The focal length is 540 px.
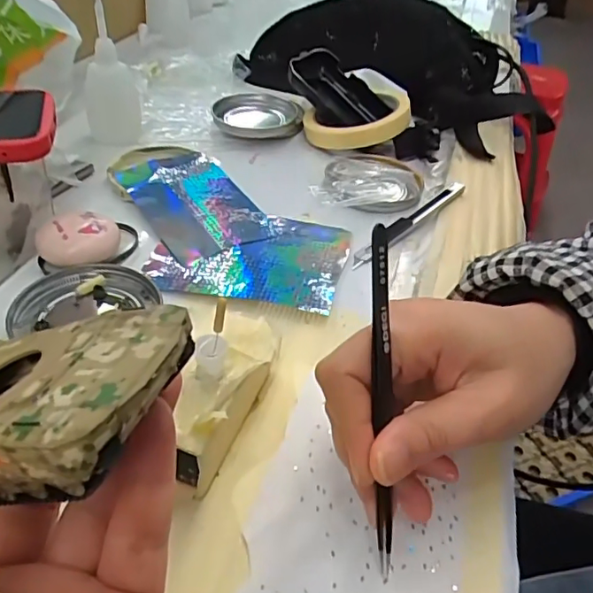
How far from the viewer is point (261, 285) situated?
1.084ft

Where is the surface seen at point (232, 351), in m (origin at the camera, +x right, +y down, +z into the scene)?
(-0.029, 0.025, 0.249)

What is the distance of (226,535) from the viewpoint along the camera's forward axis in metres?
0.22

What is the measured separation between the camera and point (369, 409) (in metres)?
0.20

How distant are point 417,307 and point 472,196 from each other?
252 millimetres

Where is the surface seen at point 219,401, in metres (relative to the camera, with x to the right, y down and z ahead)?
(-0.032, 0.044, 0.228)

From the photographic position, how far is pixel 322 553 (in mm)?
217

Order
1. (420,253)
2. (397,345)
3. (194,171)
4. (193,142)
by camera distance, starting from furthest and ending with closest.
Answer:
(193,142) → (194,171) → (420,253) → (397,345)

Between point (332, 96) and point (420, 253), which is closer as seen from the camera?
point (420, 253)

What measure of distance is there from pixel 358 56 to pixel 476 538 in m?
0.60

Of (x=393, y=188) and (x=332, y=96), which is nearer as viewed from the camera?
(x=393, y=188)

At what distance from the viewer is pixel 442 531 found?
226 mm

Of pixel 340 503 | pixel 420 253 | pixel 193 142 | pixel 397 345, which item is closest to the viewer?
pixel 397 345

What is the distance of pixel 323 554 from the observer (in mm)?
216

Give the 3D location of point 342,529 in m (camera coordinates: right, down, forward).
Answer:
(0.019, 0.096, 0.225)

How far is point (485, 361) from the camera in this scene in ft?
0.70

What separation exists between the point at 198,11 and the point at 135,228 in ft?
1.96

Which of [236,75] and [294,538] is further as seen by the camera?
[236,75]

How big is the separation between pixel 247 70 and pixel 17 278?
0.39 meters

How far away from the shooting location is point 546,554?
404 millimetres

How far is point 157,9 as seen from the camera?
2.335 ft

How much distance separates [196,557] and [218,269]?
17.7 cm

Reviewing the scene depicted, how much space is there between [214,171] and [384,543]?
1.008 ft
